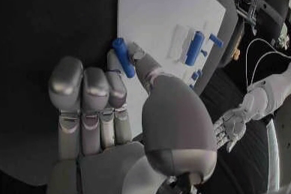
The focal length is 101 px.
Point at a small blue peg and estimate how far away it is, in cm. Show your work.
Location: (122, 57)
Edge pixels: (115, 39), (134, 76)
Size in pixels = √((134 - 115)² + (76 - 39)²) = 42 px
Actual size ≈ 5.7 cm
Distance = focal length · actual size / size in pixels = 101 · 5.7 / 42 = 13.7 cm
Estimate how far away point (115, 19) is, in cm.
10.9
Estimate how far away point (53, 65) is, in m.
0.10
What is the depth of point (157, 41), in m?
0.16
